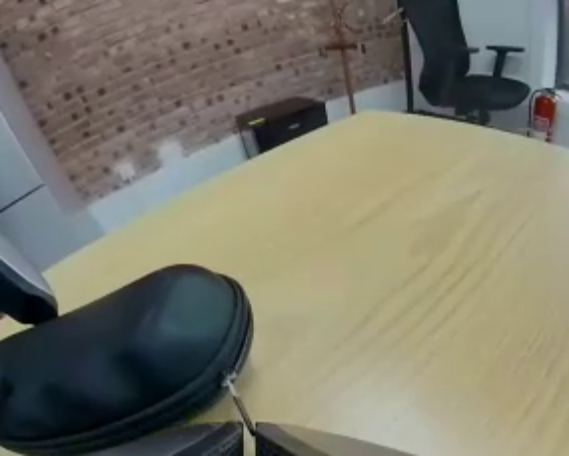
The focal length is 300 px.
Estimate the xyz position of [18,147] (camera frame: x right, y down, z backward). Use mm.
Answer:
(-1003, -346, -890)

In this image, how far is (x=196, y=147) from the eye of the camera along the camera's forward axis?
6.024 feet

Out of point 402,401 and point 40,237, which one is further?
point 40,237

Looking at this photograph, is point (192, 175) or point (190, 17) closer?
point (190, 17)

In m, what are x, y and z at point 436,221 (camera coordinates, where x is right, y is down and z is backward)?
(0.114, -0.007, -0.217)

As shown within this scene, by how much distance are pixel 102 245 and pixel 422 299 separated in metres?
0.315

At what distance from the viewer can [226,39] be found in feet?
5.421

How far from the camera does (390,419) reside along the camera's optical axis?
0.364 ft

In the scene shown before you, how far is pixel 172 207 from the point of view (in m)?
0.328

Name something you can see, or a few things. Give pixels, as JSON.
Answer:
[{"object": "dark oval fabric glasses case", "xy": [110, 361]}]

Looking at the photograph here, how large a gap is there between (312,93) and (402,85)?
892 millimetres

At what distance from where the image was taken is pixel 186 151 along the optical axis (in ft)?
5.952

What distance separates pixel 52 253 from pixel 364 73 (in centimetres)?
235.4

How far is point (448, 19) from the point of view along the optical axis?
5.105 ft

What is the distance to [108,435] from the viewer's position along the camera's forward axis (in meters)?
0.087

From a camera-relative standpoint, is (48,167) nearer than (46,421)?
No

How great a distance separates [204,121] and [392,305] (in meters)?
1.868

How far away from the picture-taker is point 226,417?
12.4 cm
